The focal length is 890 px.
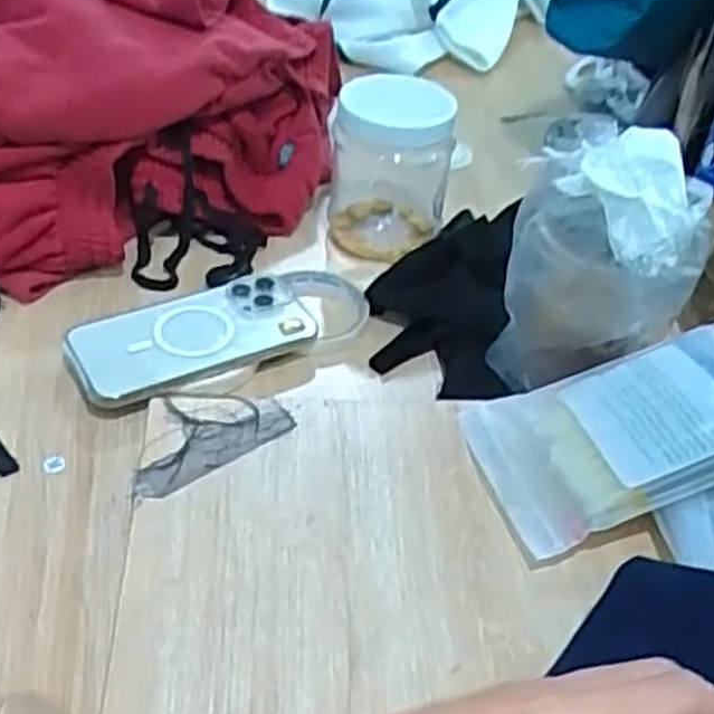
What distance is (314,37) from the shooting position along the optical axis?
2.512 feet

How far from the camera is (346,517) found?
0.473 m

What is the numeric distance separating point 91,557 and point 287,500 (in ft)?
0.378

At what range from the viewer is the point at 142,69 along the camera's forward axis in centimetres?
67.3

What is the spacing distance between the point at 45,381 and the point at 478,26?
0.686m

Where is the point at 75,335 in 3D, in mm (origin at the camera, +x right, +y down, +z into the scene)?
(-188, -14, 598)

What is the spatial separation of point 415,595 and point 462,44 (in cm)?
74.4

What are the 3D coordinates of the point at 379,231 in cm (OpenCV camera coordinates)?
(1.9, -10.7, 76.2)

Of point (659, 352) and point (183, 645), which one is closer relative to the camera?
point (183, 645)

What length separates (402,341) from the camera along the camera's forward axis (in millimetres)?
651

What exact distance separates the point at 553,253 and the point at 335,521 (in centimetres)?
20.4

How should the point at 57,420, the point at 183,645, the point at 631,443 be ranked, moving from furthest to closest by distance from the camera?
the point at 57,420, the point at 631,443, the point at 183,645

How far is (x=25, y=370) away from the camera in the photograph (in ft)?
1.999

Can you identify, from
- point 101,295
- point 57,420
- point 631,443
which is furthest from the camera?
point 101,295

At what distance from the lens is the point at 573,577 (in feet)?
1.532

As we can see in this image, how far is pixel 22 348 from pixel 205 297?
13.1 cm

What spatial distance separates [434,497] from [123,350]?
236 millimetres

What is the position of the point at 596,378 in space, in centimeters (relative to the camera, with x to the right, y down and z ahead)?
(14.4, 1.3, 52.9)

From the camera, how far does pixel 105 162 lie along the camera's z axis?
675 millimetres

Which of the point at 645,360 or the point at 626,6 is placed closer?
the point at 645,360

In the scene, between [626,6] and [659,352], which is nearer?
[659,352]

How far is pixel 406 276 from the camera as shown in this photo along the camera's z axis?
0.694m

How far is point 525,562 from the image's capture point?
466mm
